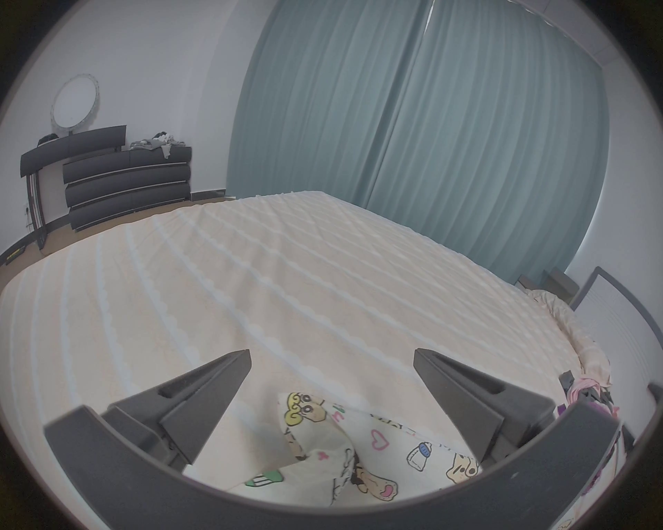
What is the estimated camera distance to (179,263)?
24.8 centimetres

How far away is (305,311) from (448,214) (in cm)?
120.5

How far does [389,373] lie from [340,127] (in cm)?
144.4

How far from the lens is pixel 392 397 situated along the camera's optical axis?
17.0 centimetres

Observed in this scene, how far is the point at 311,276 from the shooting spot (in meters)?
0.324

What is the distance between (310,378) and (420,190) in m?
1.246

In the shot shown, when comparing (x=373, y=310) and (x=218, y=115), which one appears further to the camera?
(x=218, y=115)

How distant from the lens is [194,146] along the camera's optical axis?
125.6 centimetres

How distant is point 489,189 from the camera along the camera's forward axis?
33.68 inches

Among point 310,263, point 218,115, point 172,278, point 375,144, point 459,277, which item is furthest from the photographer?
point 218,115

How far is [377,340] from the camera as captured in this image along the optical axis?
0.241 metres

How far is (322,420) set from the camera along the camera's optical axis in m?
0.123

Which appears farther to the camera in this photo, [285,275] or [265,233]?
[265,233]

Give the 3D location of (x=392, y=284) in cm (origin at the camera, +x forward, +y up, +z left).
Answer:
(38.0, -4.3, -13.5)

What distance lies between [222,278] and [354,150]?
4.114 feet

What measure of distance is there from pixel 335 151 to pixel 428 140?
653 mm

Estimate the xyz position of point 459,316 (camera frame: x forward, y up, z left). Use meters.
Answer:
(0.345, -0.117, -0.292)

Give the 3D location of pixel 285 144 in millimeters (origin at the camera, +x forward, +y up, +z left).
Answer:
(1315, 1019, 378)

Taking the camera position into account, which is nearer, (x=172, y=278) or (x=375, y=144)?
(x=172, y=278)

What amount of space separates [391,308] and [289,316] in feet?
0.587

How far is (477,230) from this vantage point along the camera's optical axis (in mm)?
980

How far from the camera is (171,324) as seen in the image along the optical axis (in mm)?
164

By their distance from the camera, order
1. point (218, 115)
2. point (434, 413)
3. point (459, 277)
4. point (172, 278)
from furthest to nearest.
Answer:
point (218, 115), point (459, 277), point (172, 278), point (434, 413)
